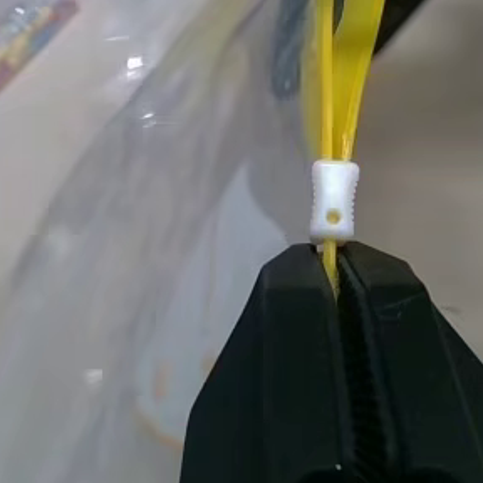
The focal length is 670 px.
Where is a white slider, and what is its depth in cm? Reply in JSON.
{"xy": [336, 178], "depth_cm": 9.8}
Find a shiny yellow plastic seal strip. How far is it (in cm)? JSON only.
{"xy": [339, 56], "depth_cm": 11.2}
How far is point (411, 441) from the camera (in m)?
0.061
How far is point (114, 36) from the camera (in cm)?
36.9
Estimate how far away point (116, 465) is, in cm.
17.6
